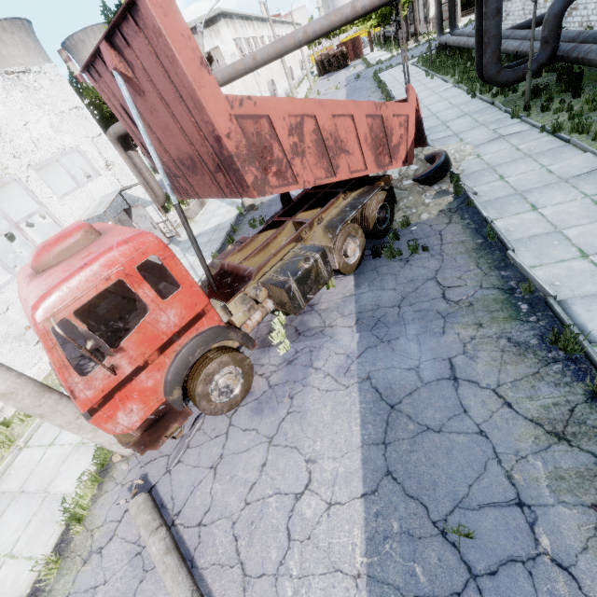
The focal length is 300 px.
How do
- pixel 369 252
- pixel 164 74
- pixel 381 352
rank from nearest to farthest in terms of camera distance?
pixel 164 74
pixel 381 352
pixel 369 252

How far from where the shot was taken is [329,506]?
4180 mm

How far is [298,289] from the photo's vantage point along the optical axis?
6145mm

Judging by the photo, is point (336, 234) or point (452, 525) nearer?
point (452, 525)

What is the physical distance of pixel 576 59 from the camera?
10766mm

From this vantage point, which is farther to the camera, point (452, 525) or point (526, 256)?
point (526, 256)

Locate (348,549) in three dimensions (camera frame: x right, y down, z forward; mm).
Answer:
(628, 3163, 3756)

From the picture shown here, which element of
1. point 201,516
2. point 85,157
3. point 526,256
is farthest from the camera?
point 85,157

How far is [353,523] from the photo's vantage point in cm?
394

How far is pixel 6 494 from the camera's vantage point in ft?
21.5

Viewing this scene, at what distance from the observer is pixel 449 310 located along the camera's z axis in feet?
19.4

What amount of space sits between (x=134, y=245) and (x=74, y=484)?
5.47 m

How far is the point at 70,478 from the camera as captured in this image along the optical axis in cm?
619

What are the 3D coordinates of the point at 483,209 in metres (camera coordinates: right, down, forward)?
(4.74, -2.28, 7.64)

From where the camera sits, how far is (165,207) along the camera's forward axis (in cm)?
2023

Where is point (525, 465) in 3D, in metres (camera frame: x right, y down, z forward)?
(2.84, 2.09, 3.73)

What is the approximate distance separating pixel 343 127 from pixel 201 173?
303cm

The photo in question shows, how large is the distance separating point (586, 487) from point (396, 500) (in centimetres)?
211

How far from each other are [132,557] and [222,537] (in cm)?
156

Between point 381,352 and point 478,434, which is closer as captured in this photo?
point 478,434

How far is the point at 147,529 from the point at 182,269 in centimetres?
397

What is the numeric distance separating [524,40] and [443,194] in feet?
40.6

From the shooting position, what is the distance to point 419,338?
5676 millimetres
